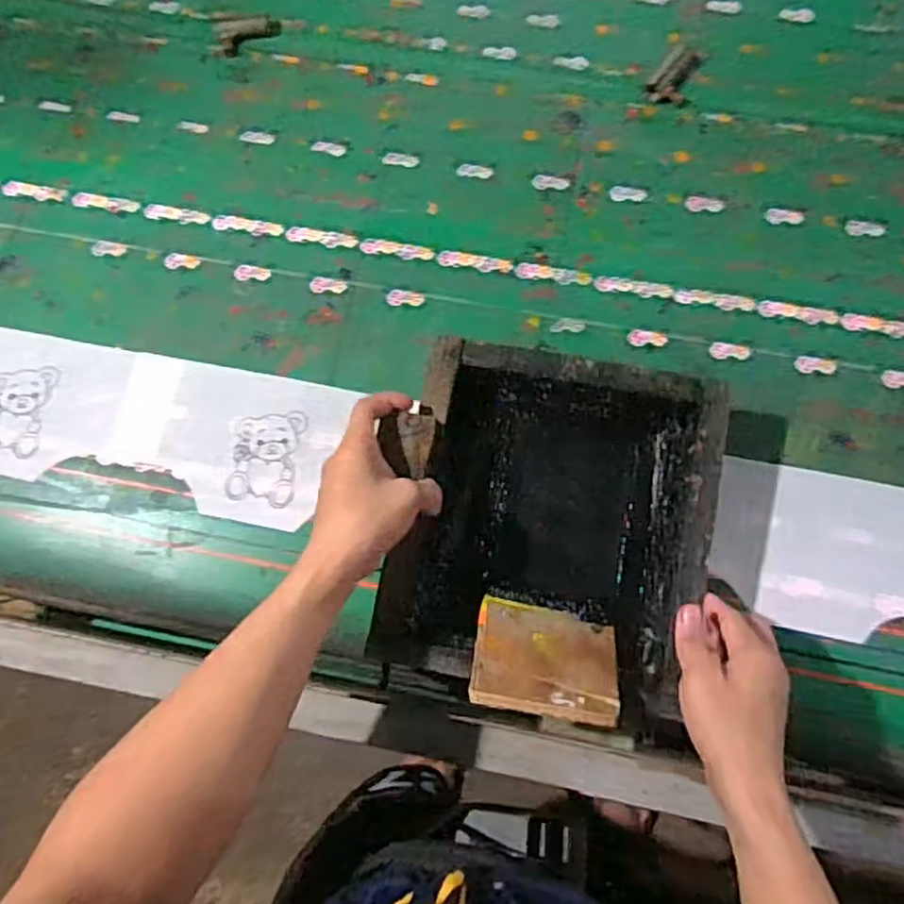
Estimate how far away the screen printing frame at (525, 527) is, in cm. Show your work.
Edge pixels: (574, 357), (525, 713)
True span: about 28.5 cm
Apparent span = sqrt((574 - 525)^2 + (713 - 357)^2) = 359 px
Focal length: about 710 px
Distance from the camera = focal length * true span / apparent span = 710 * 28.5 / 359 = 56.4 cm
